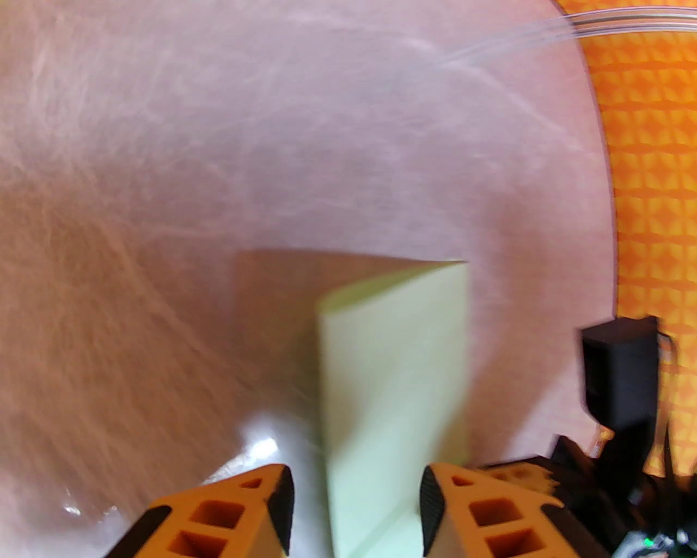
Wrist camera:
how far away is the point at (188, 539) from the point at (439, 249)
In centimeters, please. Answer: 13.5 cm
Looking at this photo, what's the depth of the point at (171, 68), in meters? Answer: 0.076 m
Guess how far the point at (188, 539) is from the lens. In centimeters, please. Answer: 5.7 cm
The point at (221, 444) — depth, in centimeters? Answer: 9.5 cm
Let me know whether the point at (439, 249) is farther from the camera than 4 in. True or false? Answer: true
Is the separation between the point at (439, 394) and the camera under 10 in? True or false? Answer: true
